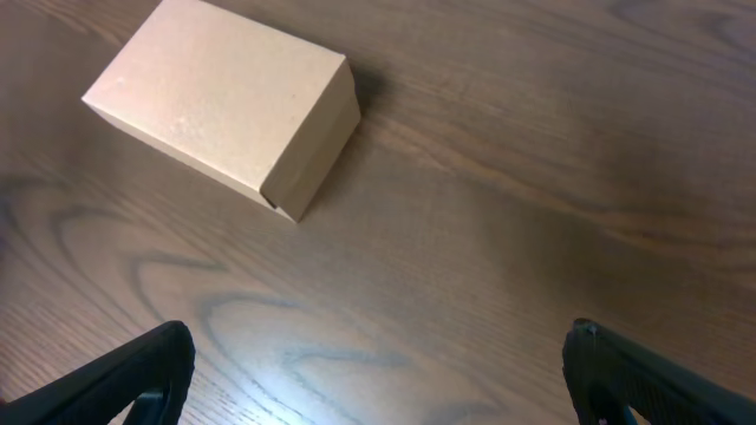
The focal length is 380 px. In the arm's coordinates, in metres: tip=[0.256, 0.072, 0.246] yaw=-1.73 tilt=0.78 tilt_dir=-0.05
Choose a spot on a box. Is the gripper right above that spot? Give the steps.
Box: pixel (227, 92)
Spot straight below the gripper: (406, 350)
Gap right in the image ~ -0.139 m
Gap up in the image ~ 0.199 m
Image right, in the arm's axes = (cos(yaw), sin(yaw)) = (cos(-1.73), sin(-1.73)) = (-0.159, -0.987)
Image up, in the arm's axes = (-sin(yaw), cos(yaw)) = (0.987, -0.159)
Move = gap right * image right + gap up * image up = -0.139 * (-0.159, -0.987) + 0.199 * (0.987, -0.159) = (0.219, 0.106) m
Goal = tip + move = (0.256, 0.072) + (0.219, 0.106) = (0.475, 0.178) m
Distance to move = sqrt(0.219**2 + 0.106**2) = 0.243 m
Lined up (within 0.02 m)? 0.243 >= 0.02, so no
